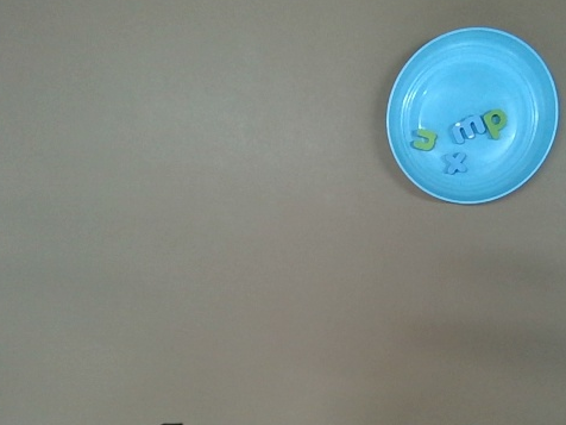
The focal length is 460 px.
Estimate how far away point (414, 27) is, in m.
0.551
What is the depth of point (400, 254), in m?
0.607
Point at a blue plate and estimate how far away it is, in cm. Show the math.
Position in the image: (471, 118)
Endpoints: (410, 178), (535, 53)
Apparent size = √((535 - 410)² + (178 - 53)²) = 177 px
Actual size ≈ 19.8 cm
Depth = focal length × actual size / apparent size = 460 × 19.8 / 177 = 51.5 cm
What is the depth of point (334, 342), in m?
0.639
